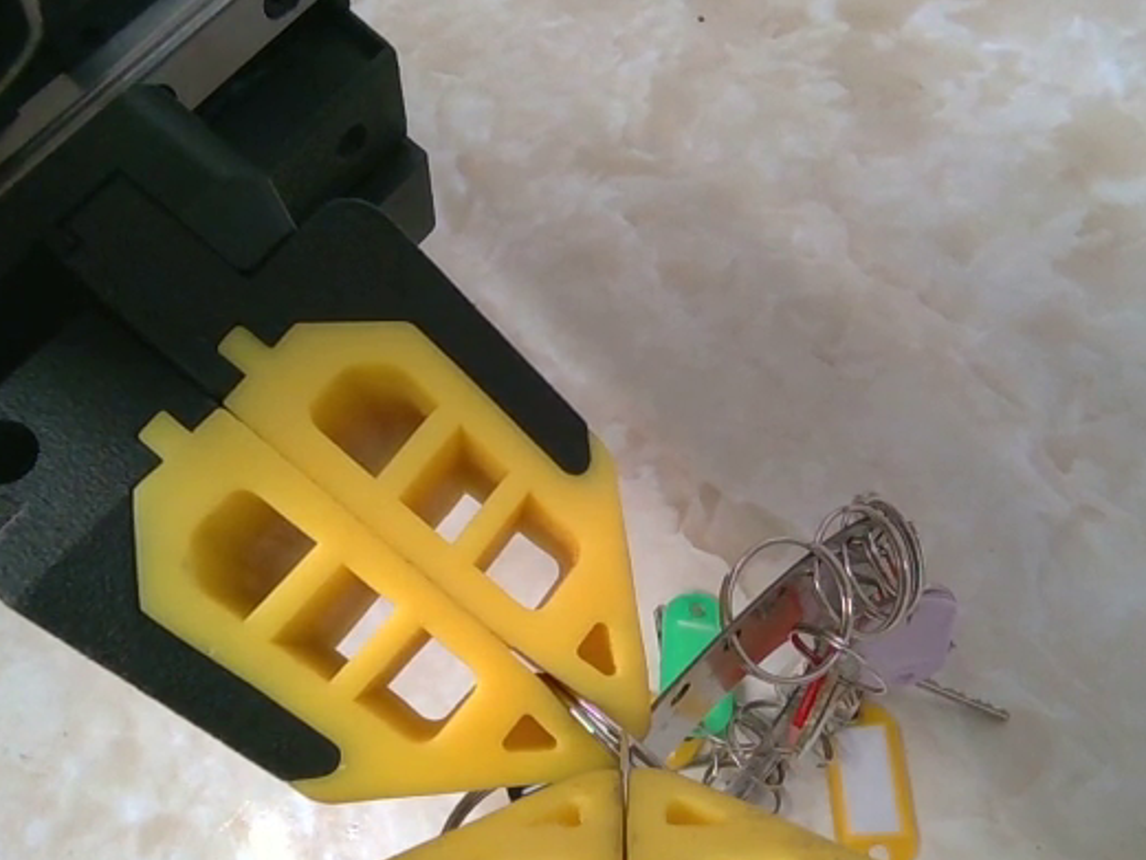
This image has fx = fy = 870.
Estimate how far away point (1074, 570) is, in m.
0.27
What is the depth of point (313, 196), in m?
0.12
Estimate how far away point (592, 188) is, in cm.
38.4
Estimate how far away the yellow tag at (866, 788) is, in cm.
24.7
